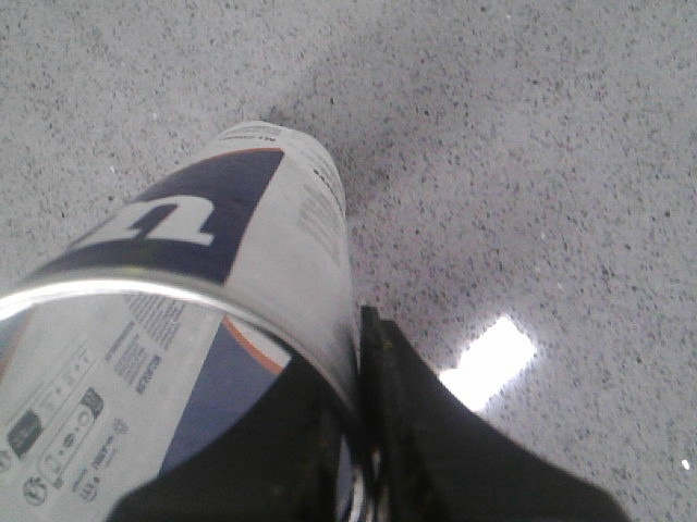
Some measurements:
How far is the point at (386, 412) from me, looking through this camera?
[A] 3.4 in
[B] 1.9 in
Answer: [A]
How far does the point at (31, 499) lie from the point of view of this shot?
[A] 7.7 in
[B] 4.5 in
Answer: [B]
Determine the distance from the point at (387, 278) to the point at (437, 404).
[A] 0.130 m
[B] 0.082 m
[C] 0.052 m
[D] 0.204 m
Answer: [D]
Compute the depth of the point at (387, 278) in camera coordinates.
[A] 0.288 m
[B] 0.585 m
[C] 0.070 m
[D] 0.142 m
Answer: [A]
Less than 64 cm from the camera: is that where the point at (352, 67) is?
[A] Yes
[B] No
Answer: [A]
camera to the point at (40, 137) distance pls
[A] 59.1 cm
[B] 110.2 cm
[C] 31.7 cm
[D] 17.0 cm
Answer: [C]
